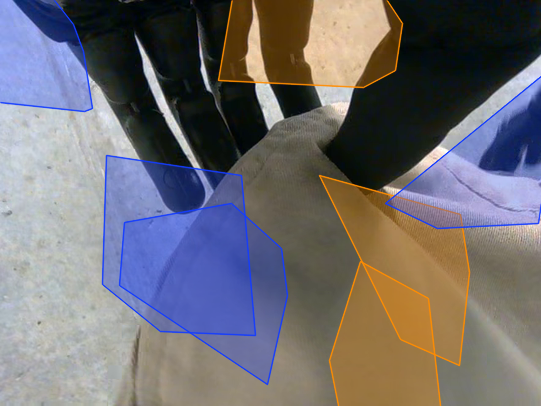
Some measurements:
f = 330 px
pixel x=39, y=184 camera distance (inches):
20.7
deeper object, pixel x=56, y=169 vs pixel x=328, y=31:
pixel x=328, y=31
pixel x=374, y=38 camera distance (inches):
39.4
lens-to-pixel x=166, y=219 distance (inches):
23.3
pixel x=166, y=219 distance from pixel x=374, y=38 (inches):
33.0
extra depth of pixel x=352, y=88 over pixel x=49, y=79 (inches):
12.5
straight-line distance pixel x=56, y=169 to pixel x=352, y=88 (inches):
28.3
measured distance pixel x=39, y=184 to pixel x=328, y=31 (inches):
31.6
